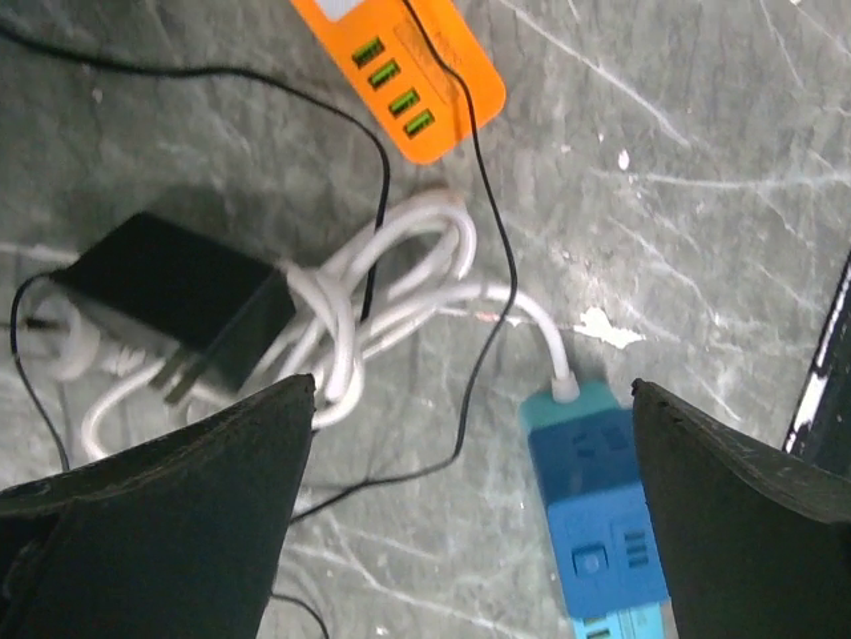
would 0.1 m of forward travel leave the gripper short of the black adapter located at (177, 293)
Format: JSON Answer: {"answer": false}
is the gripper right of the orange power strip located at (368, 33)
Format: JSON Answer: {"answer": true}
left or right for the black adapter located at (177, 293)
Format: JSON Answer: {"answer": "left"}
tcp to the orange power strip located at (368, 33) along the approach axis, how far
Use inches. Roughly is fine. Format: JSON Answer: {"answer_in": 5}
